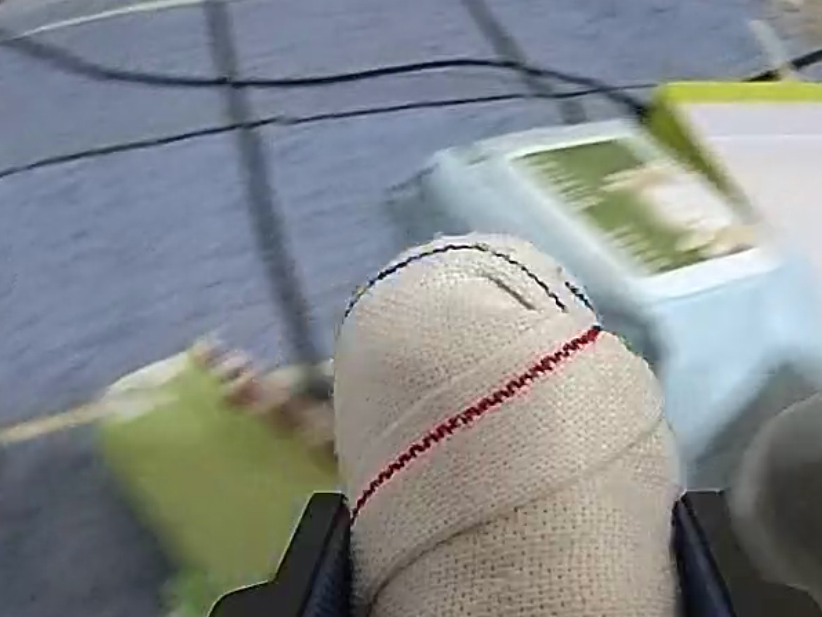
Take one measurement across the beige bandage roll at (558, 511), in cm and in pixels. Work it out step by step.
Physical size ≈ 4.3 cm
Edges: (352, 531), (676, 501)
Size in the image = √((676 − 352)² + (531 − 501)²) = 325 px
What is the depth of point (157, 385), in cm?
24.2
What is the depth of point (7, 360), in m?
0.28
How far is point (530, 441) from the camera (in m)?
0.10
